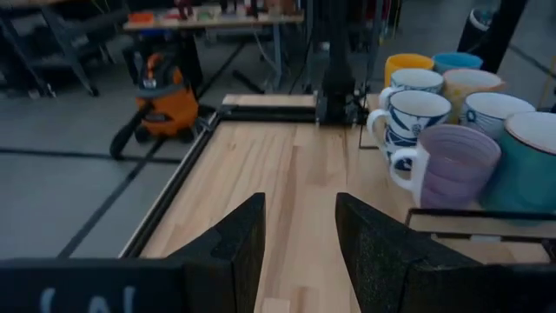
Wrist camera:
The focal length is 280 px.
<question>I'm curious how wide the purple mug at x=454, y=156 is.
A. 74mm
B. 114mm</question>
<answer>B</answer>
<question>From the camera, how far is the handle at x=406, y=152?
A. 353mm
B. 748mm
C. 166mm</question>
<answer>A</answer>
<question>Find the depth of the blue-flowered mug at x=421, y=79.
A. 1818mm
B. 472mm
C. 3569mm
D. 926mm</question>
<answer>B</answer>
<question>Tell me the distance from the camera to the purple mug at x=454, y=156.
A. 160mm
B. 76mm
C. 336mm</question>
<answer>C</answer>
